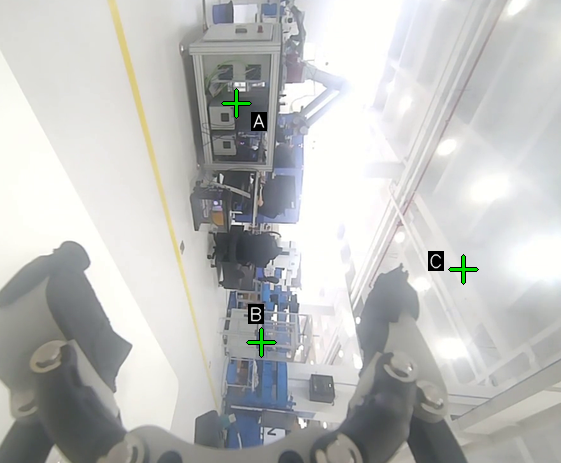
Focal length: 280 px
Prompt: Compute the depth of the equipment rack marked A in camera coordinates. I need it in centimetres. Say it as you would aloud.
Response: Three hundred eleven centimetres.

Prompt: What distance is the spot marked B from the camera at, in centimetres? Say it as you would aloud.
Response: Five hundred sixty-eight centimetres.

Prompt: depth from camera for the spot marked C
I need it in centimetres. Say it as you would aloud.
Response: Five hundred seventy-eight centimetres.

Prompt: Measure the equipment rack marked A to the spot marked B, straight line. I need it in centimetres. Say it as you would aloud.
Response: Four hundred forty-seven centimetres.

